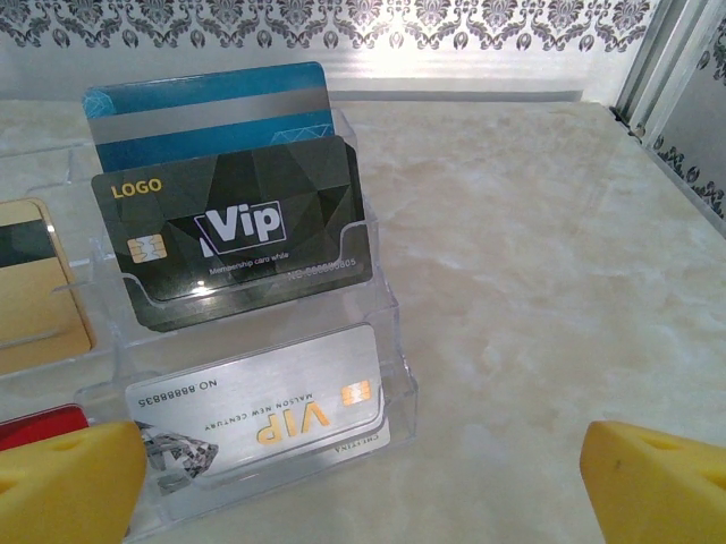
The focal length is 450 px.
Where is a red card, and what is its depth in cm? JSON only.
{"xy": [61, 419], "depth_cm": 13.9}
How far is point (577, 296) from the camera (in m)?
0.245
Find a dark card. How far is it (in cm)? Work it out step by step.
Pixel: (202, 227)
Endpoints: (116, 255), (363, 211)
Size in pixels = sqrt((363 - 116)**2 + (255 - 211)**2) = 251 px
True size ~ 8.8 cm
Distance from the camera = focal length * true size / size in pixels = 450 * 8.8 / 251 = 15.8 cm
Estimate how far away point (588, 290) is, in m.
0.248
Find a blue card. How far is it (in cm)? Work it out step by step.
Pixel: (148, 124)
Endpoints: (92, 131), (327, 93)
Size in pixels = sqrt((327 - 92)**2 + (131 - 93)**2) = 238 px
True size ~ 8.3 cm
Distance from the camera = focal length * true size / size in pixels = 450 * 8.3 / 238 = 15.7 cm
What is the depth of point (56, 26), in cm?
38.2
